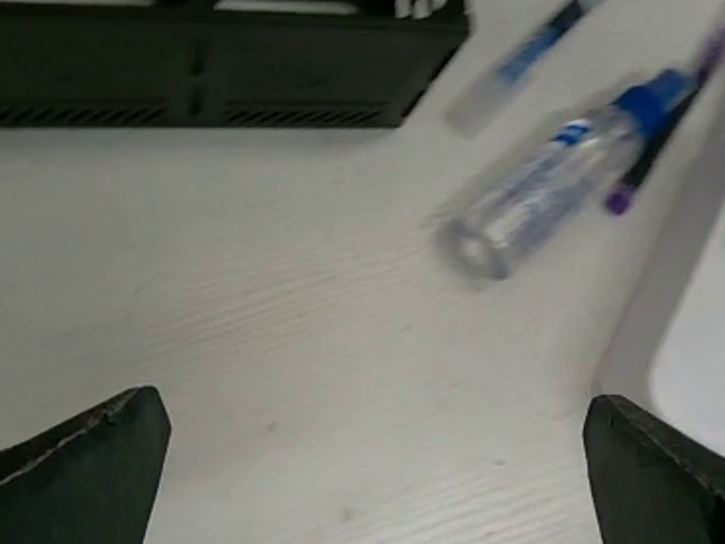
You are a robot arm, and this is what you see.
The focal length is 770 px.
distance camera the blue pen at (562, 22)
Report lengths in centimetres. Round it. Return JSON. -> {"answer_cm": 34}
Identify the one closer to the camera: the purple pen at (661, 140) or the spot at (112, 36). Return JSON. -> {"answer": "spot at (112, 36)"}
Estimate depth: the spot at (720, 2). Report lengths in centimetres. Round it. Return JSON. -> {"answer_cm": 36}
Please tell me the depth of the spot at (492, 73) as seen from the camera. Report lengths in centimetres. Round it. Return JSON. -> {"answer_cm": 33}
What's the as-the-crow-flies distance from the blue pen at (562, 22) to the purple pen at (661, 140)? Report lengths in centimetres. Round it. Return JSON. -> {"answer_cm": 7}
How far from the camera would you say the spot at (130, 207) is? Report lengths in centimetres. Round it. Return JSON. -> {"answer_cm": 30}
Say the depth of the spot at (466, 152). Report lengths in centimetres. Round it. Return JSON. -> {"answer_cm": 33}
